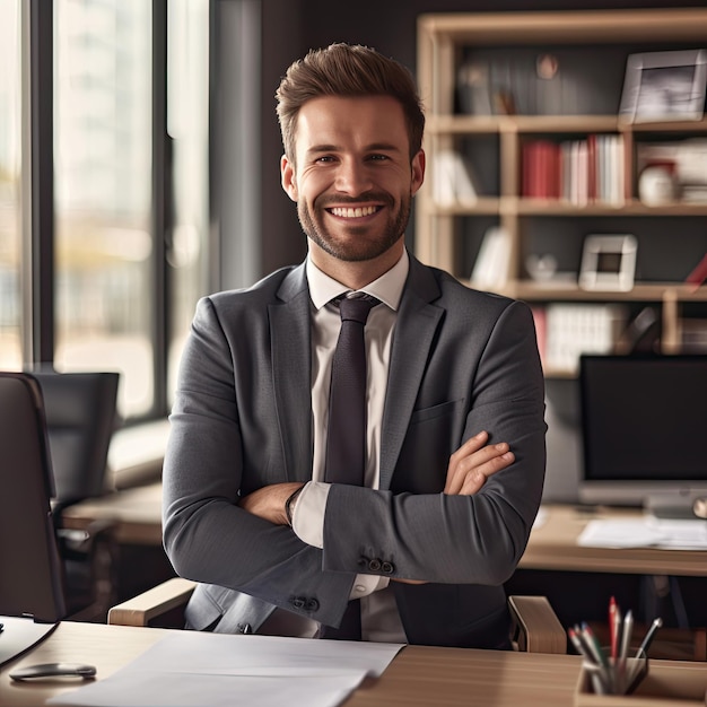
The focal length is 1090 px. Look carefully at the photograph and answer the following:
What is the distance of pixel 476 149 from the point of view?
5.14 metres

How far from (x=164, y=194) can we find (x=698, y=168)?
225 centimetres

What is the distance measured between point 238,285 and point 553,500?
1747 millimetres

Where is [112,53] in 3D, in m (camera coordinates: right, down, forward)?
(-0.88, -1.09, 3.99)

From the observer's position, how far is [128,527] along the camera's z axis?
119 inches

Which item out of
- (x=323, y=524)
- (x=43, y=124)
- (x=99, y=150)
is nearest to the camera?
(x=323, y=524)

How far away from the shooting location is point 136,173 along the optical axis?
13.8 ft

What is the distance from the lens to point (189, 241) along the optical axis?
15.0ft

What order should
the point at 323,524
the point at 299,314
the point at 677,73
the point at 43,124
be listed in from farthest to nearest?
1. the point at 677,73
2. the point at 43,124
3. the point at 299,314
4. the point at 323,524

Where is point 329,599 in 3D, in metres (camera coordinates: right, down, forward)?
(-0.04, 0.38, 1.71)

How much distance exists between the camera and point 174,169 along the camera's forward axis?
4418 mm

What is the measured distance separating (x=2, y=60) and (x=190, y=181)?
149 centimetres

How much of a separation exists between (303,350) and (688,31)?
3439 millimetres

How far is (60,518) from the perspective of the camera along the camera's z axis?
2.92 m

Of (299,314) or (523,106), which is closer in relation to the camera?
(299,314)

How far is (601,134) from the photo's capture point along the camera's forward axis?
15.9 feet

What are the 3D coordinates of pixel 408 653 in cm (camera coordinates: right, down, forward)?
(8, 42, 154)

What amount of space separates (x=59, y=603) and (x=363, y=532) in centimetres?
46

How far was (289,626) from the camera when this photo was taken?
1.79 metres

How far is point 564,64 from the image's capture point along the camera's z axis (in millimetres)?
5004

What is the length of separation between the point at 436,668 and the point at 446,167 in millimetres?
3548

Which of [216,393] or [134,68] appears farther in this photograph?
[134,68]

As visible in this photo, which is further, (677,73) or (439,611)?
(677,73)
